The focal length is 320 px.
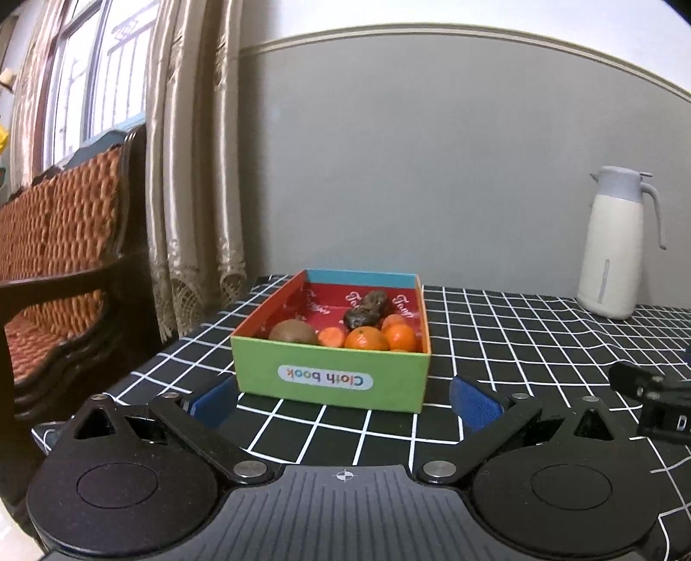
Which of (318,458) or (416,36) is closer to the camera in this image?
(318,458)

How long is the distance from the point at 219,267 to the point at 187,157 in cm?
24.6

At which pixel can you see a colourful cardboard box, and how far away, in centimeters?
[333, 376], 24.5 centimeters

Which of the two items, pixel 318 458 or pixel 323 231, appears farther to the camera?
pixel 323 231

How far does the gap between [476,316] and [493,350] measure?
4.31 inches

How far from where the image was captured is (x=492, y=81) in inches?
18.61

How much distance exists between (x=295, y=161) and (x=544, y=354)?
0.572 meters

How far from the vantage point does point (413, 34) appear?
47.9cm

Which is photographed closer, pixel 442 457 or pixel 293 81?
pixel 442 457

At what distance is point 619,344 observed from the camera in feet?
1.105

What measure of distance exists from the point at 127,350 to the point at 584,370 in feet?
2.759

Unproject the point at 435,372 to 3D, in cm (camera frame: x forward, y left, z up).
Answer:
(31.1, -9.1, -7.6)

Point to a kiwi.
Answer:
(293, 332)

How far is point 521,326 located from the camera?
1.362ft

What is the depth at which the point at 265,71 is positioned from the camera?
22.71 inches

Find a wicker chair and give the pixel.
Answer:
(52, 268)

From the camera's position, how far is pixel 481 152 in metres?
0.525

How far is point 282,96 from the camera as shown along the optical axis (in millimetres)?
587

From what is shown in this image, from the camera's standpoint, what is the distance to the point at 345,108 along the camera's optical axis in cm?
56.6

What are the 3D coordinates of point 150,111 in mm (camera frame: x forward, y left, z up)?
(499, 405, 385)
